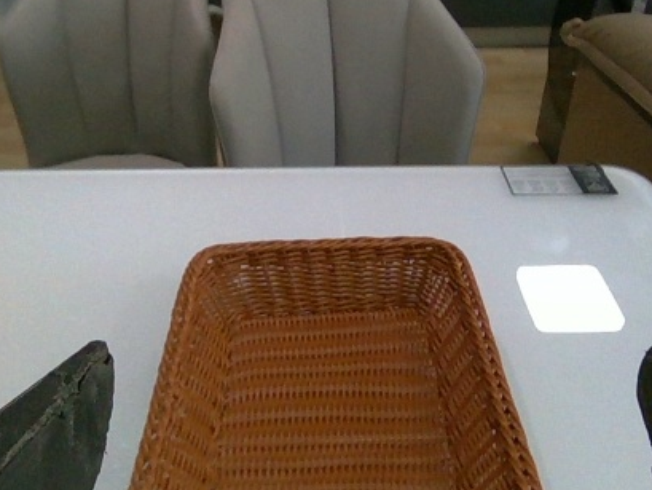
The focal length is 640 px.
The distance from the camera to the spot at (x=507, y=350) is 0.562 meters.
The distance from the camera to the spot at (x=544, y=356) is 0.559 meters.
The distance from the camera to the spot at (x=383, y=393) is 0.509 meters.
